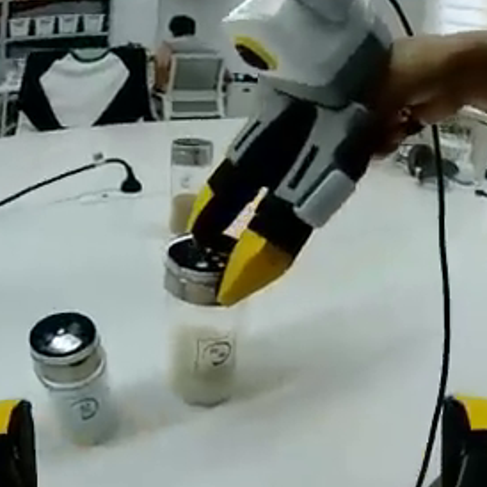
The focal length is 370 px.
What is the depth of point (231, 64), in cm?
441.5
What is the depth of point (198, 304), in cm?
22.1
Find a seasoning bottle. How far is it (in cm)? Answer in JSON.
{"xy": [203, 327], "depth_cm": 23.0}
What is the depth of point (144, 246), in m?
0.470
